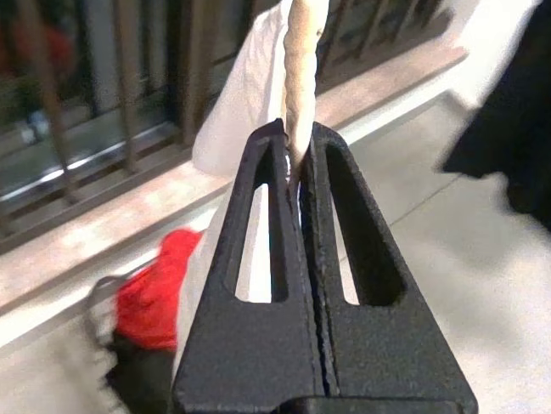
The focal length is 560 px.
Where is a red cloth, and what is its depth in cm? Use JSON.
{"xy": [148, 296], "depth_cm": 95.3}
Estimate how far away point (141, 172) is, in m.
1.154
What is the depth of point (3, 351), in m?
1.168
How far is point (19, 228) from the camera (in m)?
1.062
